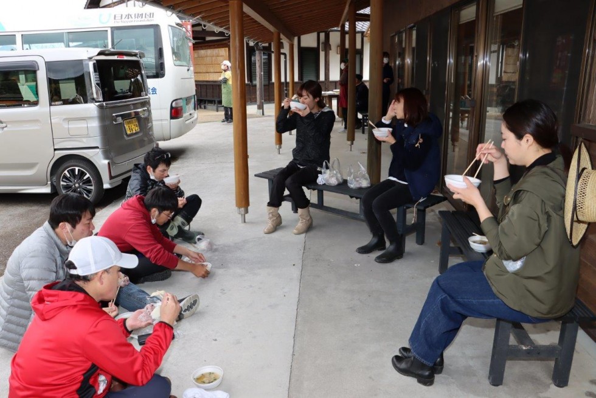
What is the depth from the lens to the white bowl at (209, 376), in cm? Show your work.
Opposite edges: (191, 377), (222, 377)
Actual size parallel to the image plane ≈ 17.3 cm
Size in pixels = 222 − 191 = 31 px
Focal length ≈ 490 px
Depth = focal length × actual size / size in pixels = 490 × 17.3 / 31 = 273.5 cm
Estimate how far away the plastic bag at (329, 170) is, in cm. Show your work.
Opposite edges: (334, 158), (334, 185)
Actual size parallel to the image plane ≈ 28.5 cm
Size in pixels = 185 − 158 = 27 px
Depth = focal length × actual size / size in pixels = 490 × 28.5 / 27 = 517.2 cm
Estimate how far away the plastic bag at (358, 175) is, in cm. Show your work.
Opposite edges: (358, 161), (358, 188)
Actual size parallel to the image plane ≈ 26.7 cm
Size in pixels = 188 − 161 = 27 px
Depth = focal length × actual size / size in pixels = 490 × 26.7 / 27 = 484.6 cm
